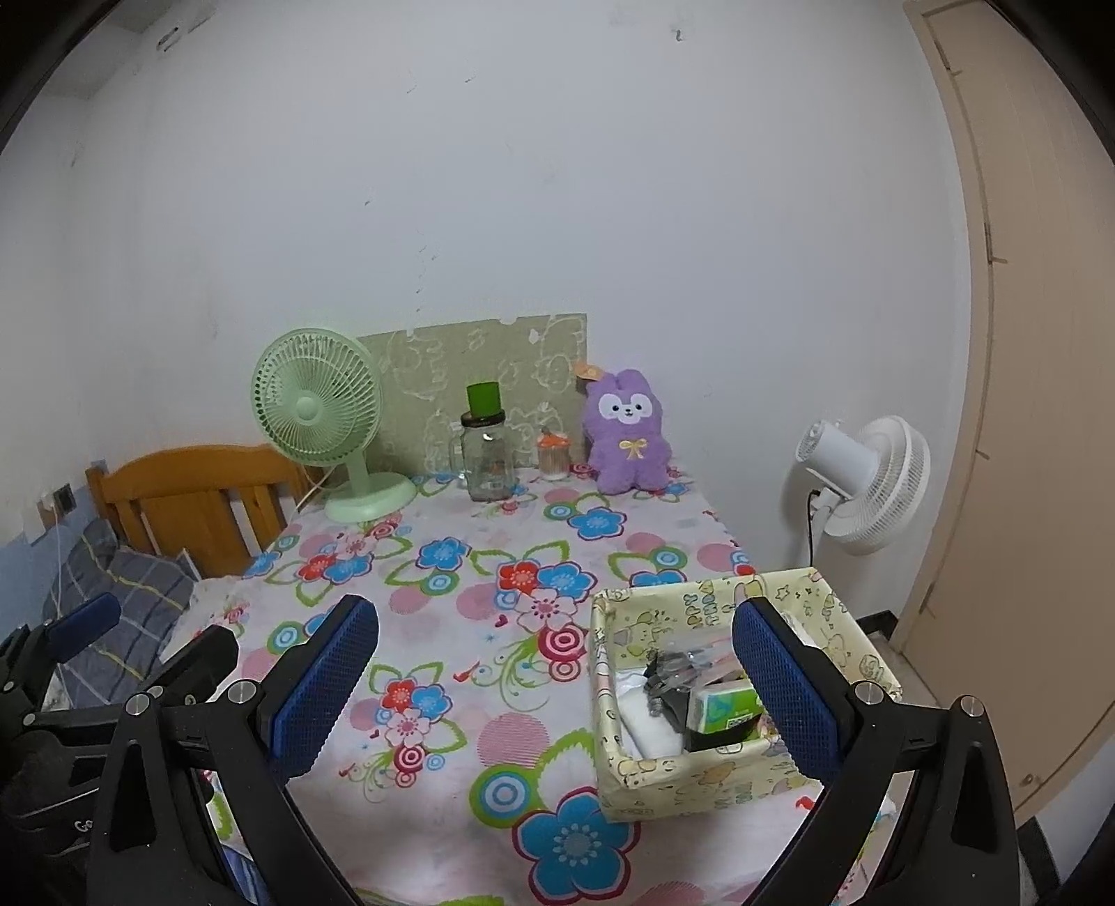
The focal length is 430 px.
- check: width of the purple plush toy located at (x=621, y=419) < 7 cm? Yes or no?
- no
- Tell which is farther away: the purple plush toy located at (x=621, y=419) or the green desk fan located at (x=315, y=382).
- the purple plush toy
